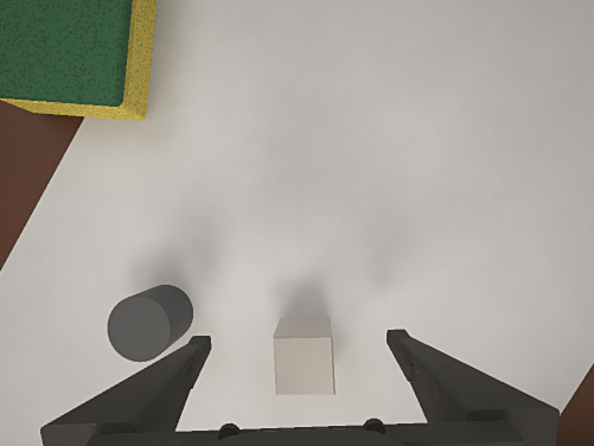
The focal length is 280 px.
**Say which is more distant from the camera: the spot at pixel (154,33) or the sponge at (75,55).**
That would be the spot at pixel (154,33).

**how far apart the sponge at (75,55) and the cube at (304,356)**
I'd say 18.2 centimetres.

**What is the depth value of the spot at pixel (126,324)?**
I'd say 13.9 centimetres.

**Estimate depth: the cylinder at (149,322).**
13.8 centimetres, roughly.

**What is the true 3D distance from the spot at pixel (70,13) to the cylinder at (149,322)?**
They're about 15.5 centimetres apart.

**I want to know how far the spot at pixel (503,180) is from the spot at pixel (126,324).**
Around 20.6 centimetres, point to point.

